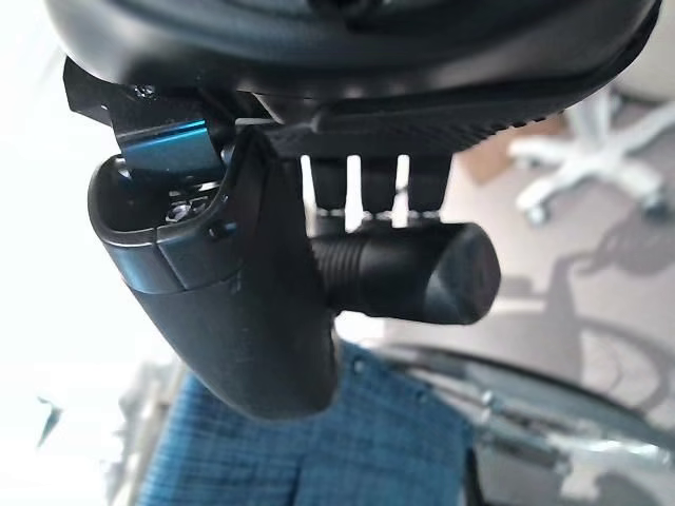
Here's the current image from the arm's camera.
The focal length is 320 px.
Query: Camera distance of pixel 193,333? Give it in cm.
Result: roughly 7.0 centimeters
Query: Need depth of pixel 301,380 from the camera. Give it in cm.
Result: roughly 8.6 centimeters
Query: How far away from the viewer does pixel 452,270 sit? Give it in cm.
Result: roughly 10.3 centimeters
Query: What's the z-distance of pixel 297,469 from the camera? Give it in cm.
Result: roughly 23.5 centimeters
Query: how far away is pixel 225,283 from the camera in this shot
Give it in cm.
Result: roughly 6.3 centimeters
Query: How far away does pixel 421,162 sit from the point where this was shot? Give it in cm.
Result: roughly 11.7 centimeters
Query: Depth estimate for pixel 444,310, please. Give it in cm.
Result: roughly 10.2 centimeters
